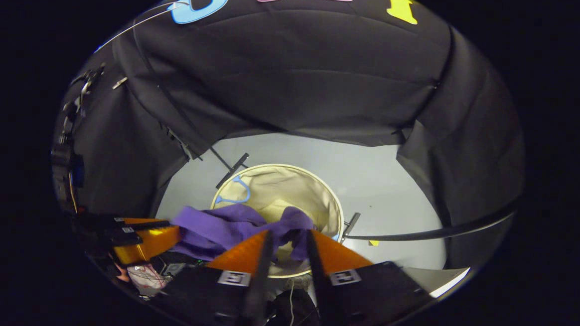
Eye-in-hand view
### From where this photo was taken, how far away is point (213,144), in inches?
41.1 inches

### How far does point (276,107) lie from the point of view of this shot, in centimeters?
78.4 centimeters

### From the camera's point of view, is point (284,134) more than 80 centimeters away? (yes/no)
yes

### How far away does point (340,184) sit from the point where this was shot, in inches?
32.5 inches

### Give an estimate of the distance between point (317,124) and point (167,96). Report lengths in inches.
36.3 inches

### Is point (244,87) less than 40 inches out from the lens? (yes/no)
yes

